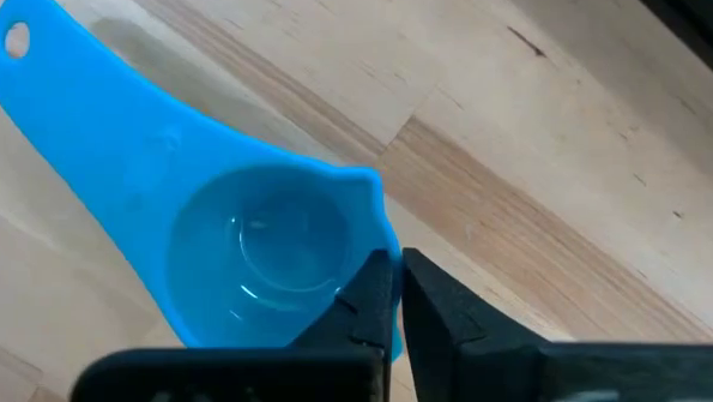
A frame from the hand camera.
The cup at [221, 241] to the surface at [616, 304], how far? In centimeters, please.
My estimate is 14 cm.
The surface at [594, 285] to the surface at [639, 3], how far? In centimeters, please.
My estimate is 10 cm.
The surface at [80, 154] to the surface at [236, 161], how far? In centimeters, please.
My estimate is 4 cm.
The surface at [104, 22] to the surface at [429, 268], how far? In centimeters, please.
My estimate is 12 cm.
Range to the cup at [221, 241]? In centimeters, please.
About 11 cm.
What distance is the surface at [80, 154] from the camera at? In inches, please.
4 in, roughly.
